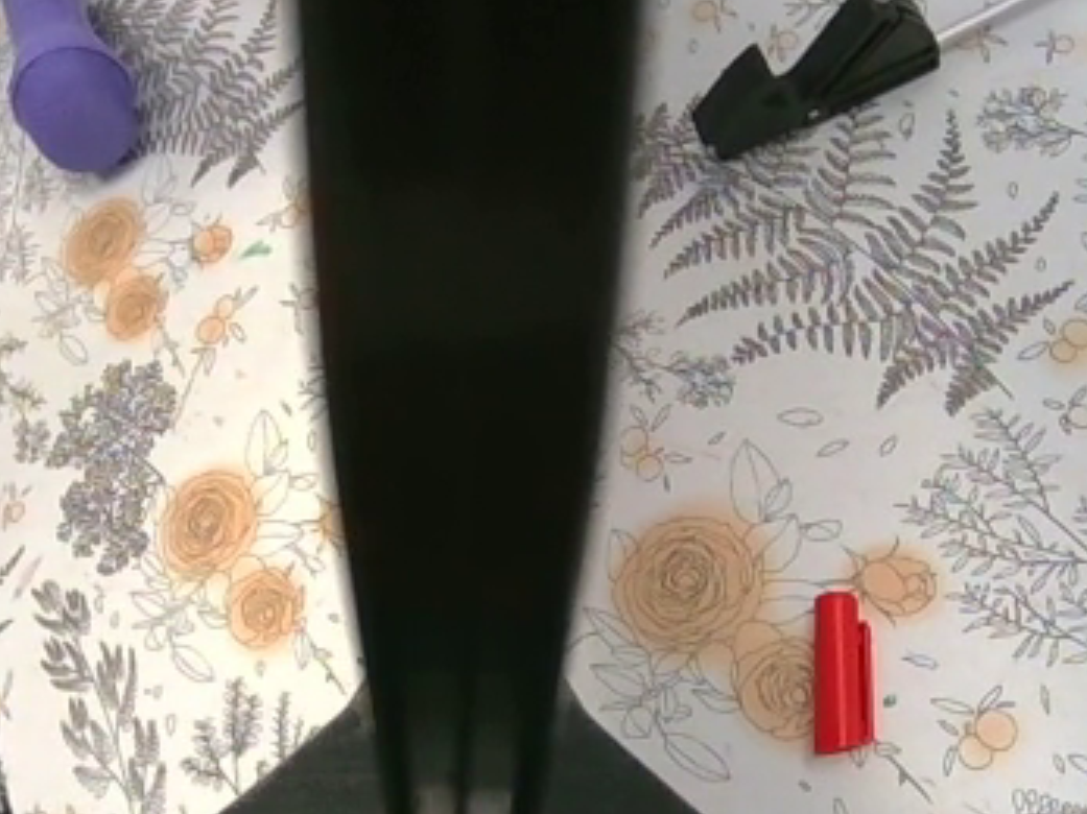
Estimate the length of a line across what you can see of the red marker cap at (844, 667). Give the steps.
Physical size ≈ 4.1 cm
Edges: (844, 593), (844, 749)
Size in the image = 749 - 593 = 156 px
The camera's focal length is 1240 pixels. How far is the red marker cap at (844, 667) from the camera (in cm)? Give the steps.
Depth = focal length × physical size / size in the image = 1240 × 4.1 / 156 = 32.6 cm
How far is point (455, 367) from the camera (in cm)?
4.6
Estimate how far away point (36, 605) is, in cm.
44.4
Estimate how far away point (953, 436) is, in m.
0.331
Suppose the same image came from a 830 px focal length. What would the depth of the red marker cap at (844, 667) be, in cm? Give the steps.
Depth = focal length × physical size / size in the image = 830 × 4.1 / 156 = 21.8 cm
